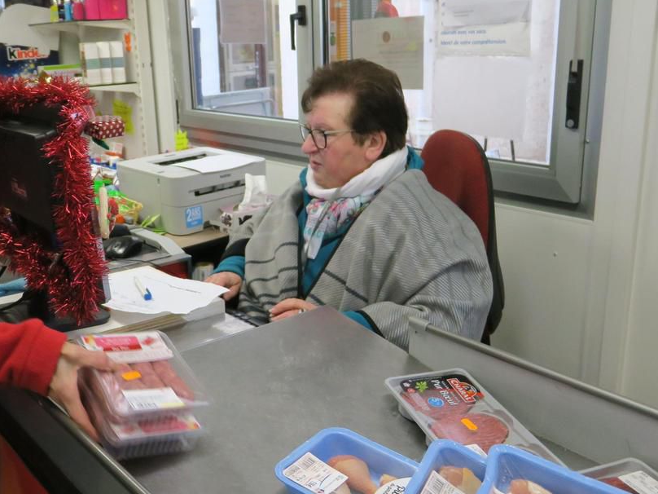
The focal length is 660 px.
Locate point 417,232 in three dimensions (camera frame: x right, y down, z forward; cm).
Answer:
(21, -3, 159)

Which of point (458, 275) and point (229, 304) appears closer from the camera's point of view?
point (458, 275)

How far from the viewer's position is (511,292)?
220cm

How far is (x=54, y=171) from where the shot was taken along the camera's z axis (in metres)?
1.02

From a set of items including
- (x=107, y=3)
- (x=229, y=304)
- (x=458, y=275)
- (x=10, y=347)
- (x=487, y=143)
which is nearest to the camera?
(x=10, y=347)

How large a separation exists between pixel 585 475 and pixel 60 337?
2.22 ft

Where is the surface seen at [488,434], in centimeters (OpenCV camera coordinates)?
(22, 26, 96)

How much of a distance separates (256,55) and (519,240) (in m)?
1.67

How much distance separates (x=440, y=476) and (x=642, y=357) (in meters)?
1.39

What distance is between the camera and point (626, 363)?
1.98 metres

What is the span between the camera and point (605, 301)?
1.97 metres

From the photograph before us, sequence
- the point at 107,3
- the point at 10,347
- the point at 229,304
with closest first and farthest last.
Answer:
the point at 10,347
the point at 229,304
the point at 107,3

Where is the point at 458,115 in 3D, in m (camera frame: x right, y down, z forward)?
(0.42, -0.44, 2.22)

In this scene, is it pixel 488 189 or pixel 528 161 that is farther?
pixel 528 161

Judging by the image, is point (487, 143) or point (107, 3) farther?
point (107, 3)

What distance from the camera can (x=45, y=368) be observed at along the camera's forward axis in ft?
2.64

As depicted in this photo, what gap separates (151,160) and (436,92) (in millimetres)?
1105

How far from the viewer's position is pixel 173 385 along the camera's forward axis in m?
0.94

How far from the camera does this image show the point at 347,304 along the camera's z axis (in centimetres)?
163

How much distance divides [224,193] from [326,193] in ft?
2.60

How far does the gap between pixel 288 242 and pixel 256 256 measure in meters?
0.12

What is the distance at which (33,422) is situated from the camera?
986mm

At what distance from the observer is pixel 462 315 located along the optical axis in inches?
59.4
